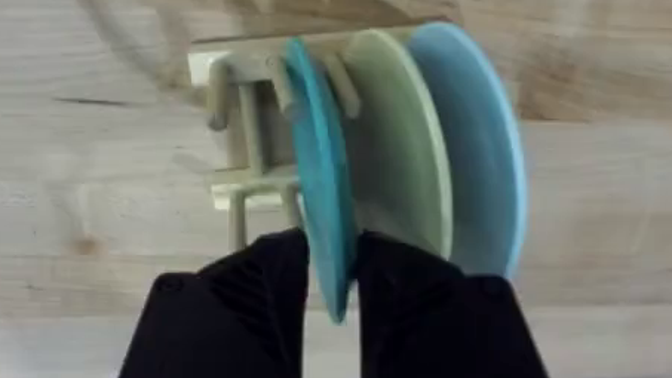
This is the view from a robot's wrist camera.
> With the light blue plate at <482, 140> as zero, what's the depth of the dish rack at <236, 123> (centimeters)? Just the number.
6.4
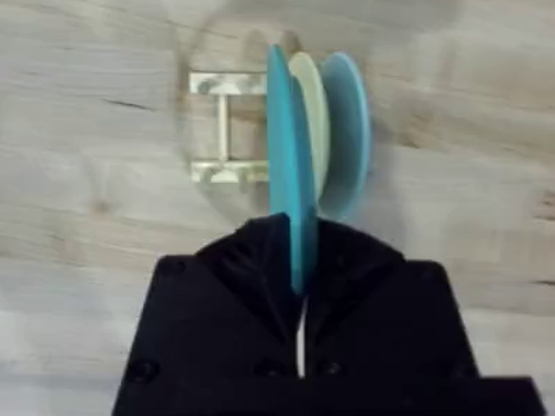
> With the surface at <325, 120> as zero, what's the depth of the surface at <457, 269> (centimeters)? Just the number.
15.5
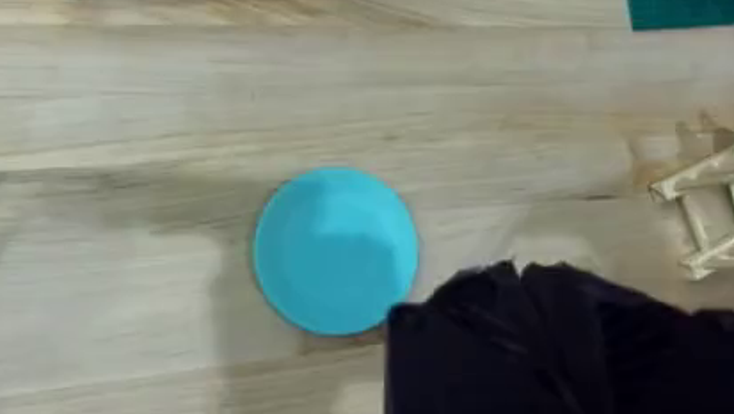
> With the surface at <192, 0> as zero, what's the depth of the surface at <713, 267> (centimeters)? Just the number.
7.0
